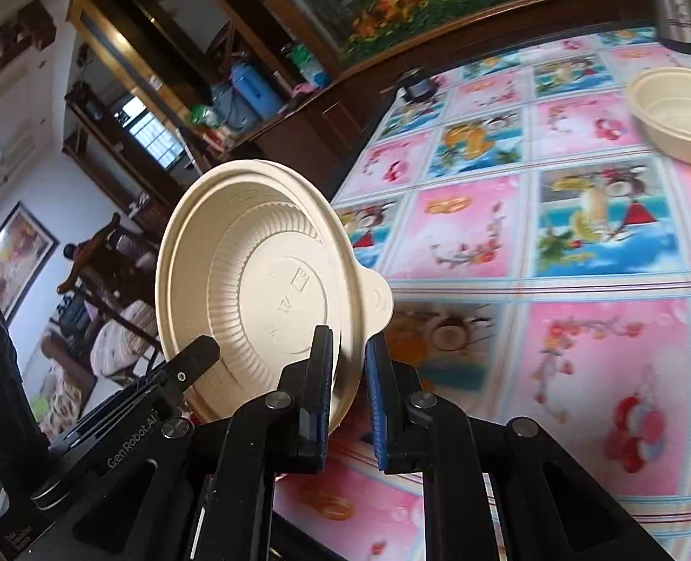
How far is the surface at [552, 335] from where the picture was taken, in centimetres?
19.0
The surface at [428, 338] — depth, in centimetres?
25.3
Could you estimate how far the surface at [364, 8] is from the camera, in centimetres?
105.4
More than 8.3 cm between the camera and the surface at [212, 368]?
yep
